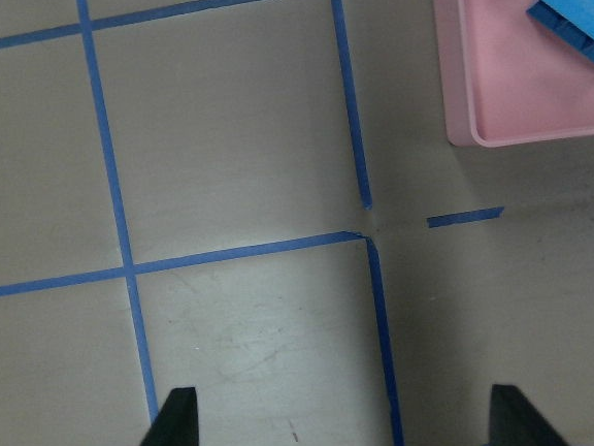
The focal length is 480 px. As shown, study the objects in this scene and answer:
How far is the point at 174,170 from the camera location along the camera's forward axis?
468 millimetres

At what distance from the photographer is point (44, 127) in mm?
470

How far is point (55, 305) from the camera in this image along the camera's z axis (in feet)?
1.589

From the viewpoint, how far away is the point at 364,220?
1.515 ft

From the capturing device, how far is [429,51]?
445mm

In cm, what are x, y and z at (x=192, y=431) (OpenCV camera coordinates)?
(-3.0, 6.0, 14.0)

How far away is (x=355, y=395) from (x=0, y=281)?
1.222 feet

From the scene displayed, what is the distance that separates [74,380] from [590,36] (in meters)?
0.579

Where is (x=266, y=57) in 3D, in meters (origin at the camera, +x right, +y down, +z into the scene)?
(-0.029, -0.157, 0.454)

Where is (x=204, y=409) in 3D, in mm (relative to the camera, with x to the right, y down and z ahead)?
(-93, 188, 485)

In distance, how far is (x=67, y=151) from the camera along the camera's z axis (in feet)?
1.546

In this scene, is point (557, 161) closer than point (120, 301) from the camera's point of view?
Yes

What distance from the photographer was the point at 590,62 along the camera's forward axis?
436 millimetres

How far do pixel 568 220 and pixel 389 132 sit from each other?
19.1 cm

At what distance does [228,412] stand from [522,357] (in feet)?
0.973

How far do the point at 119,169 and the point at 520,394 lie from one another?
42.3 cm

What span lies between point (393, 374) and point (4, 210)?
41.7 centimetres

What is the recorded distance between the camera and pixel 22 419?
0.494m

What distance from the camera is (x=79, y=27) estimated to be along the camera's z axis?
46.1cm
